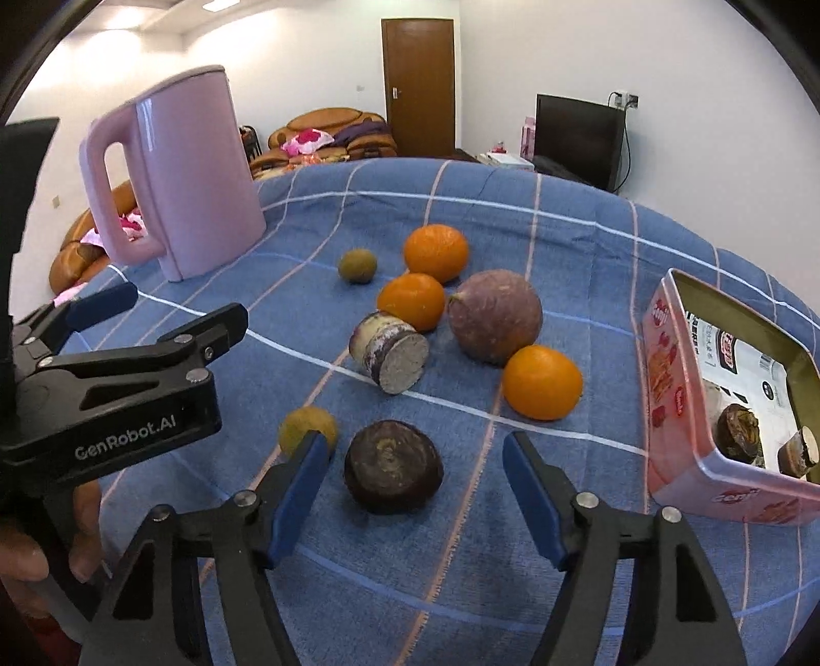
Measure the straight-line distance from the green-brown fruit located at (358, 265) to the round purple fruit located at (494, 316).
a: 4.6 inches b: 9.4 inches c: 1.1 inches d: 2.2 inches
a
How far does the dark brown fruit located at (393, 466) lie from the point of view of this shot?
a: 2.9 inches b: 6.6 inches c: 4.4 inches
c
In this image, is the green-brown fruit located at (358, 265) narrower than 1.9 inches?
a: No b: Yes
b
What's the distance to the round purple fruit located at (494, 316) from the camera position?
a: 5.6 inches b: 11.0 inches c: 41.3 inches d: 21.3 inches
a
